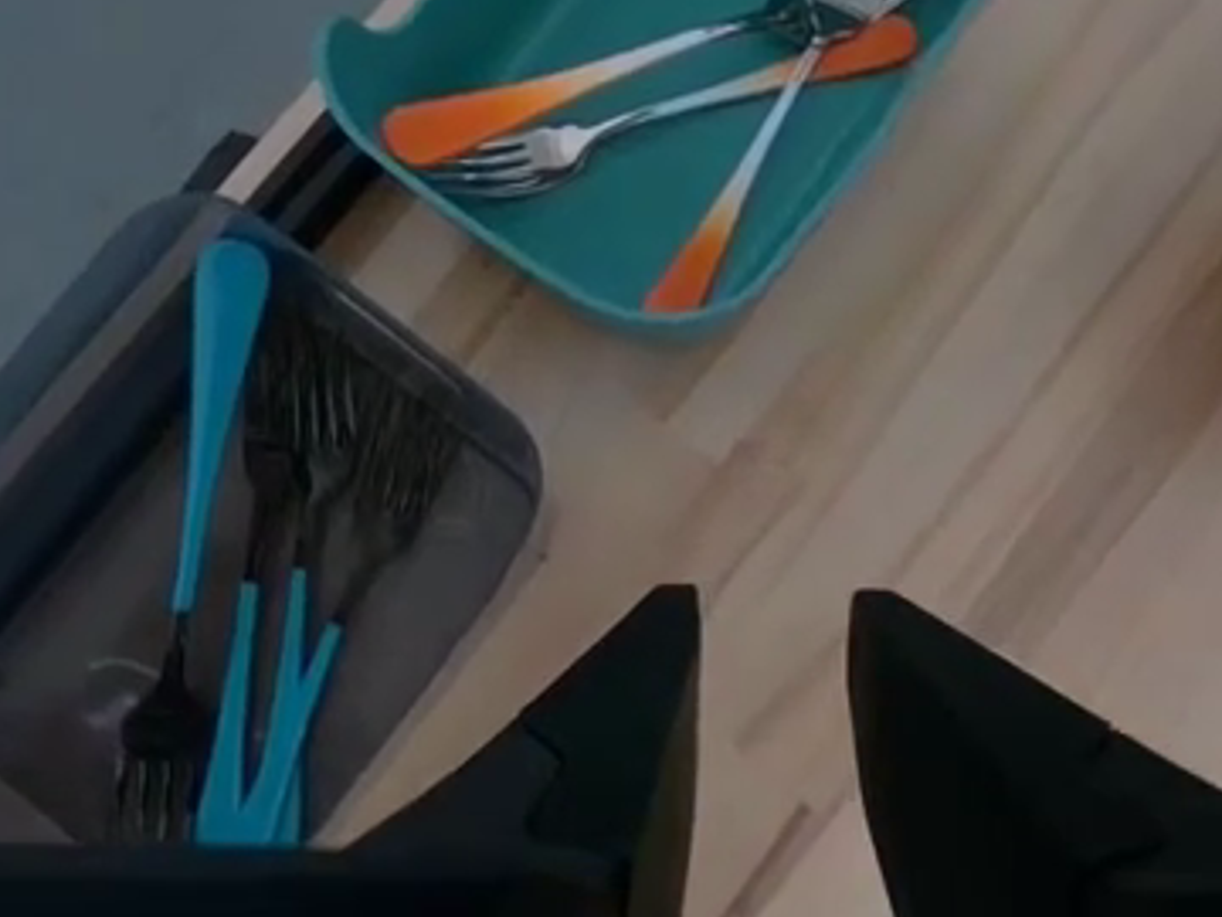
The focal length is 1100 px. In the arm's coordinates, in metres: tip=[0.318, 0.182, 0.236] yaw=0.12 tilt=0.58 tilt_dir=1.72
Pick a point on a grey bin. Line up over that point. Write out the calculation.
Grey bin: pixel (11, 565)
Where the gripper would land: (745, 699)
Gap right in the picture: about -0.227 m
Gap up in the picture: about 0.039 m
Picture right, in the arm's axes = (cos(yaw), sin(yaw)) = (cos(0.12), sin(0.12)) = (0.993, 0.120)
Picture up, in the arm's axes = (-sin(yaw), cos(yaw)) = (-0.120, 0.993)
Move = gap right * picture right + gap up * picture up = -0.227 * (0.993, 0.120) + 0.039 * (-0.120, 0.993) = (-0.230, 0.011) m
Target = tip + move = (0.318, 0.182) + (-0.230, 0.011) = (0.088, 0.193) m
Distance to move = sqrt((-0.230)^2 + 0.011^2) = 0.230 m
Lined up before the move (within 0.02 m)? 0.230 >= 0.02, so no
